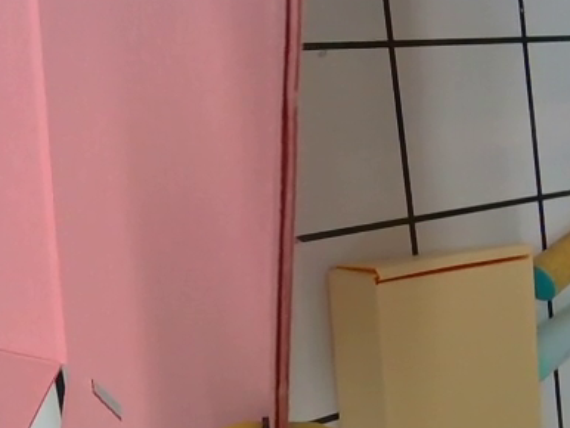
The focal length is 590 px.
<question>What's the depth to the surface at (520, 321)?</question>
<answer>31.4 centimeters</answer>
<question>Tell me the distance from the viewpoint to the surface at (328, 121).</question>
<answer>31.7 centimeters</answer>
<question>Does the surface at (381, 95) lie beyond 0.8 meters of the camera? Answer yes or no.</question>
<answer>no</answer>
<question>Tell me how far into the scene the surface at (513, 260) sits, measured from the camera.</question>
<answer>31.5 centimeters</answer>
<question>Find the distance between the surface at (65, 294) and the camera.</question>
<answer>18.9 centimeters</answer>
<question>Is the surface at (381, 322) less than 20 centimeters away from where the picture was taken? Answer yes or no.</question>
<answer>no</answer>
